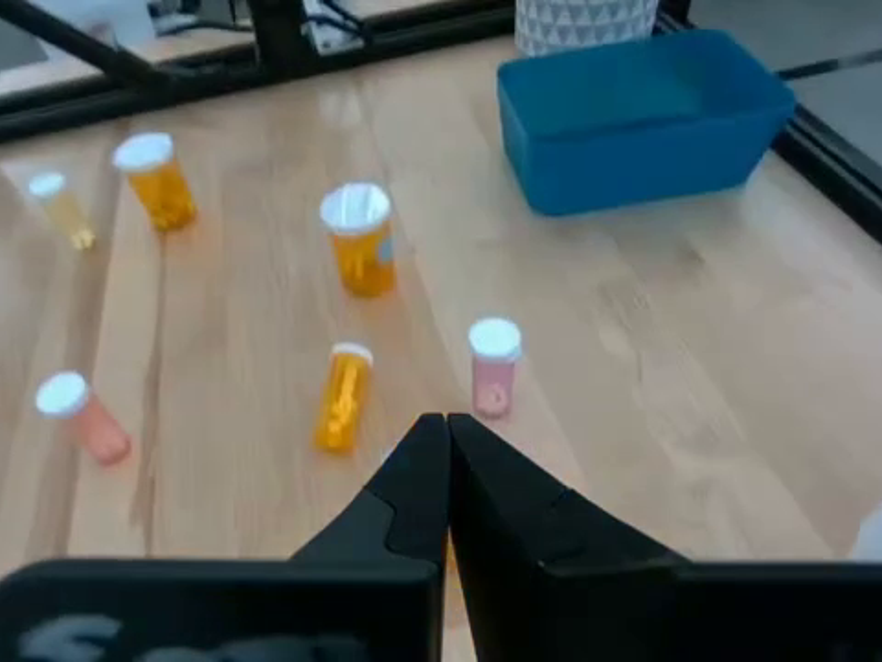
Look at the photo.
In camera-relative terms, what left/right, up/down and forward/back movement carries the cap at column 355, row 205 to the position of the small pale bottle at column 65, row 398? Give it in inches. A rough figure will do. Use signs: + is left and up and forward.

[6, -5, -3]

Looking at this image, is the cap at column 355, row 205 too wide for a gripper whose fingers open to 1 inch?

Yes.

